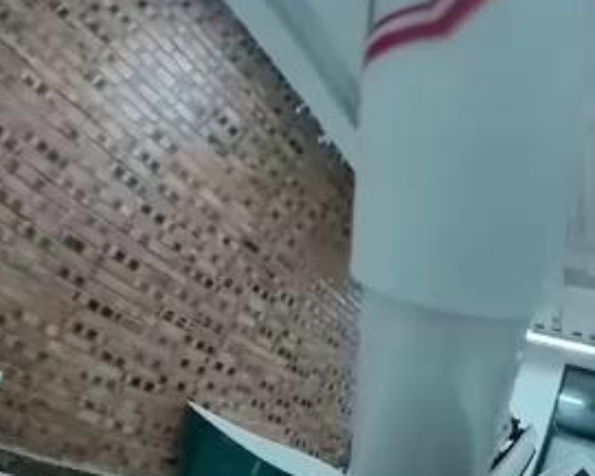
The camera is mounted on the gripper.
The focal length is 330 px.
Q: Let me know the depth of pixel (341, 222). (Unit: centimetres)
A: 224.0
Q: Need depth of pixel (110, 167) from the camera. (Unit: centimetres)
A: 137.6
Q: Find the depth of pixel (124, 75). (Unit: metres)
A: 1.385
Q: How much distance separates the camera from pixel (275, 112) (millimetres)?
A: 1891
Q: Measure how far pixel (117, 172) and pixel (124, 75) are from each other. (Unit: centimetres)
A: 41.6
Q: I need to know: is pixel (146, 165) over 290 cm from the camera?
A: no
